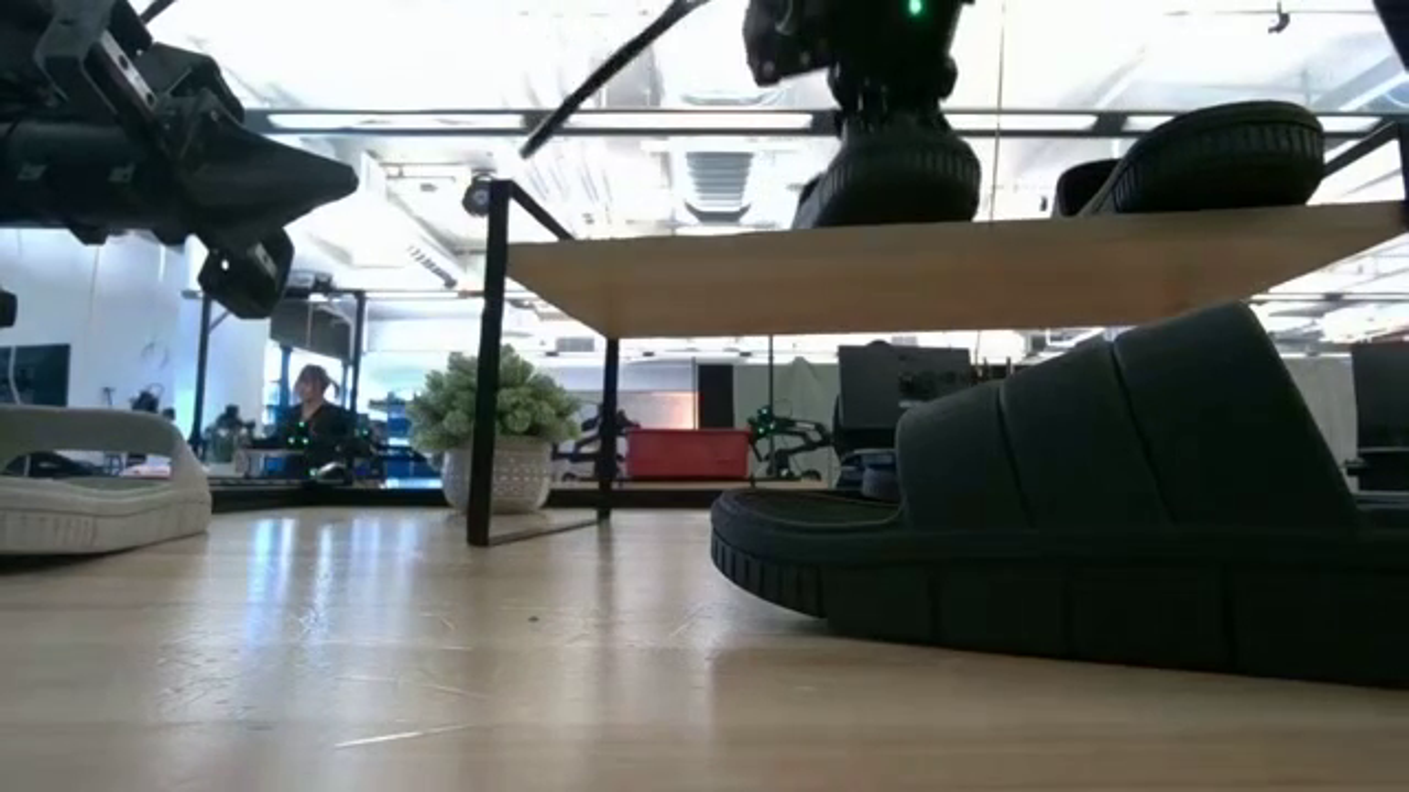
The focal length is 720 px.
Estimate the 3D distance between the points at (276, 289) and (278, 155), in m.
0.110
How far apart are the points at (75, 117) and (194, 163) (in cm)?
5.0
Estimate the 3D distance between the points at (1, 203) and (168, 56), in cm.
11.5
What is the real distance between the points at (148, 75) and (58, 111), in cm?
4.6
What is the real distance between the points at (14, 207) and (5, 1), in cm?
10.8
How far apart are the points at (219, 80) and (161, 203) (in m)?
0.088
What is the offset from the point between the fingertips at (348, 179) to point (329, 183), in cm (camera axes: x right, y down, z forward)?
-0.6, 0.5, -0.9
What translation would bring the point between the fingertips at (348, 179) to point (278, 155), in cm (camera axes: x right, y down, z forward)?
-3.1, -0.9, -1.4
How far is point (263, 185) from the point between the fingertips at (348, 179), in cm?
4.2
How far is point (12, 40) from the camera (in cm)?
37.3
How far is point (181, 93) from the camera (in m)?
0.402
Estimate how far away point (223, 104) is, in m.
0.432
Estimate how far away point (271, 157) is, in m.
0.385
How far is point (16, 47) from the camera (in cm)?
37.4
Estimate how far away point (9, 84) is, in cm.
37.9
